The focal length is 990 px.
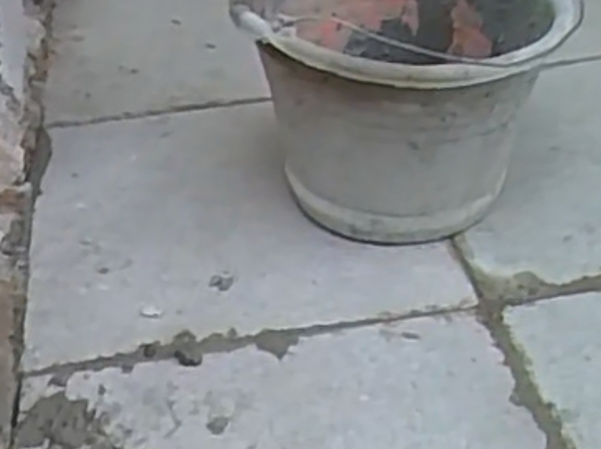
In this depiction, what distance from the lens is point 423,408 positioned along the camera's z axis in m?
0.691

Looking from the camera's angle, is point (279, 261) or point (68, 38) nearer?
point (279, 261)

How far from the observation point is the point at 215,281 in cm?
81.9

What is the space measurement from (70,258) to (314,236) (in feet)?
0.704

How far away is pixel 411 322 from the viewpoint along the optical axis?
76.8 cm

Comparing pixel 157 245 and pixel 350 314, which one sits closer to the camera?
pixel 350 314

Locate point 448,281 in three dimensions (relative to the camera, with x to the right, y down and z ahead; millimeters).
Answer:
(121, 46, 808)

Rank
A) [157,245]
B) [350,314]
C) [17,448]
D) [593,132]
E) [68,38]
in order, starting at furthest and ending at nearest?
1. [68,38]
2. [593,132]
3. [157,245]
4. [350,314]
5. [17,448]

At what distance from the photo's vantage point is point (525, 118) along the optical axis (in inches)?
39.43

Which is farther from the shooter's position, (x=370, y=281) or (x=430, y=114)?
(x=370, y=281)

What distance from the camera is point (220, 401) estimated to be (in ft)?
2.314

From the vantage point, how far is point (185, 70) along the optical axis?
1197mm

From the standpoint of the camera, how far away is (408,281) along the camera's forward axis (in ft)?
2.676

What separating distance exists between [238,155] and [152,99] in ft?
0.595

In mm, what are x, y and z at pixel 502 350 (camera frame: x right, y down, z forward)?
(150, 94, 735)

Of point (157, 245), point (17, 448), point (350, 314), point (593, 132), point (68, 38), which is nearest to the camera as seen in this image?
point (17, 448)

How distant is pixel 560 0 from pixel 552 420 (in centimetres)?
34.5

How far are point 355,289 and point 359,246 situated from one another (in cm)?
6.0

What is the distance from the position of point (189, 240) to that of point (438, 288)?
229 mm

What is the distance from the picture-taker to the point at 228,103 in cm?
109.3

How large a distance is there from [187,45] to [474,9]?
0.497 meters

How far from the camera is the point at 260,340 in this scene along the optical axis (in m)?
0.759

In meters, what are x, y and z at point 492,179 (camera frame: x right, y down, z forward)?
(0.162, -0.038, 0.828)
